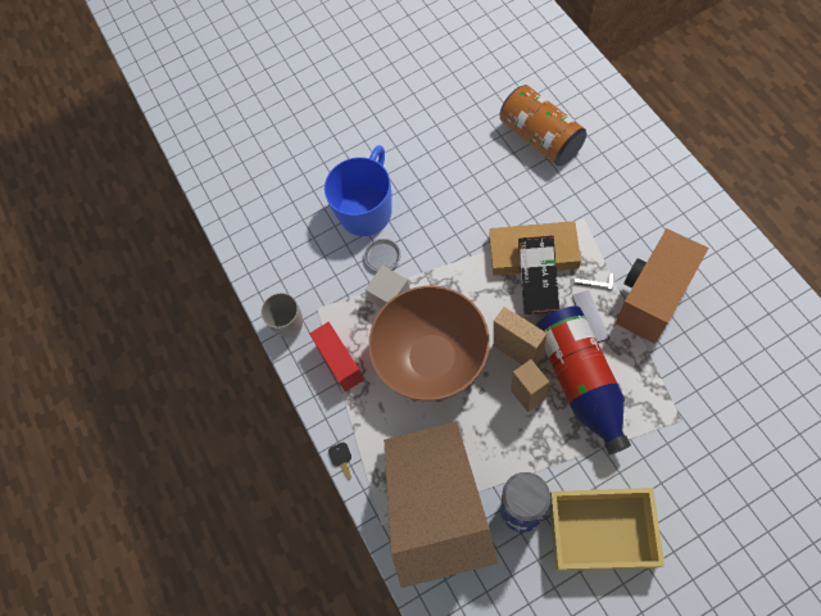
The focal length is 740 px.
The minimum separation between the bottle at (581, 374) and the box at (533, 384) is 0.022 metres.
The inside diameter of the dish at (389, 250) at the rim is 0.050 metres.
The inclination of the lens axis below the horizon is 67 degrees.
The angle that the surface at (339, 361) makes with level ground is 0 degrees.
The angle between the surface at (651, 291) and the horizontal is 0 degrees.
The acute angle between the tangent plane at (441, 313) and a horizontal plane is 51 degrees.
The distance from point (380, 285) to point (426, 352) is 0.112 metres.
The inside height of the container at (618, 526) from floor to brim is 0.042 metres.
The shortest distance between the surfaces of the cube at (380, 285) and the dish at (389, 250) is 0.007 metres.
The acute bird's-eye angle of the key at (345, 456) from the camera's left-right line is 67 degrees.
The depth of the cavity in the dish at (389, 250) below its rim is 0.006 metres.
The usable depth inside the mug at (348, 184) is 0.071 metres.
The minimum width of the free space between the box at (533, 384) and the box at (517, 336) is 0.012 metres.
